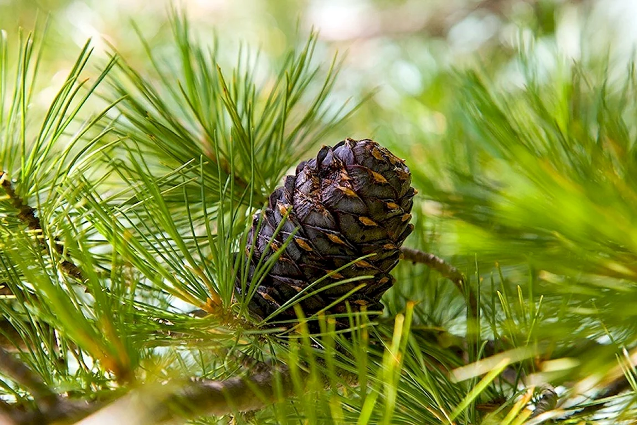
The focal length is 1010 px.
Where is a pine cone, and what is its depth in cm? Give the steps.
Location: (332, 230)
Opposite edges: (265, 317), (392, 154)
Size in the image = √((392 - 265)² + (317 - 154)²) = 207 px
Actual size ≈ 7.0 cm
Distance = focal length × actual size / size in the image = 1010 × 7.0 / 207 = 34.2 cm
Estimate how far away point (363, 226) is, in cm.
33.9
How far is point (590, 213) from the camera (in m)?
0.341
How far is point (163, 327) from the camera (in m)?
0.325
